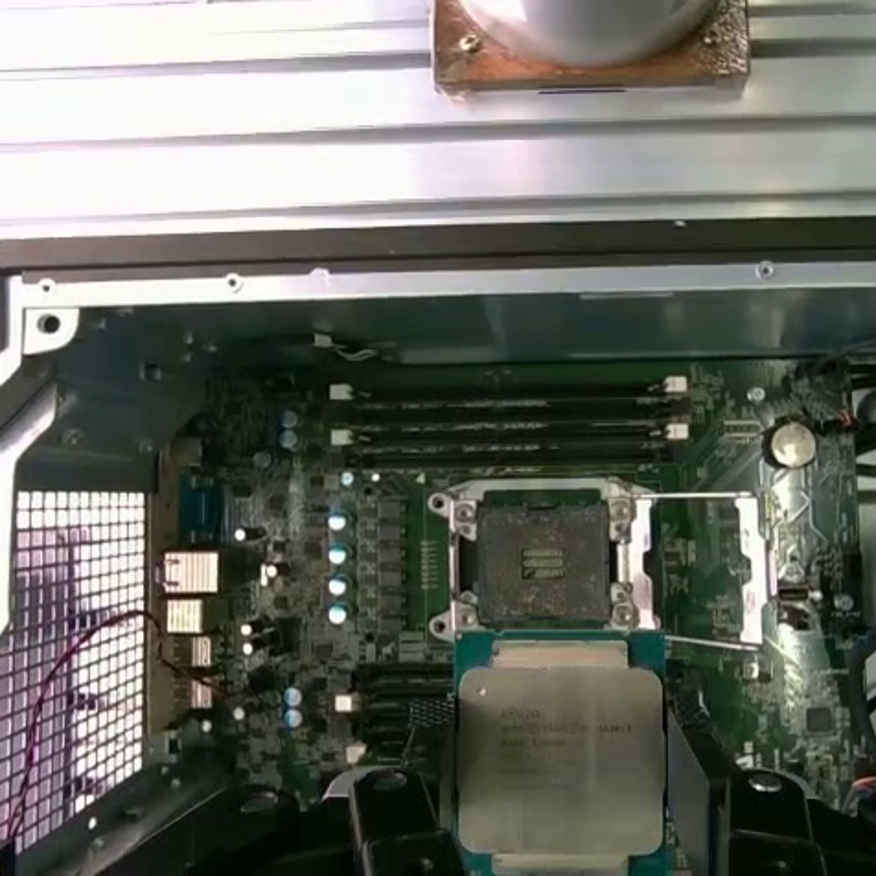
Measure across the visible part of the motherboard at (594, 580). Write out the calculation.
Physical span ≈ 27.8 cm
Opposite edges: (243, 578), (859, 583)
Span in the image = √((859 − 243)² + (583 − 578)²) = 616 px
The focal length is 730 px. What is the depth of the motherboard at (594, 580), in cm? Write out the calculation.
Depth = focal length × physical span ÷ span in the image = 730 × 27.8 ÷ 616 = 32.9 cm
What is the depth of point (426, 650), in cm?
32.8
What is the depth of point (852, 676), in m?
0.316
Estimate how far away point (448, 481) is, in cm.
33.3
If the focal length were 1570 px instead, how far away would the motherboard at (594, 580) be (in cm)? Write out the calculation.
Depth = focal length × physical span ÷ span in the image = 1570 × 27.8 ÷ 616 = 70.9 cm
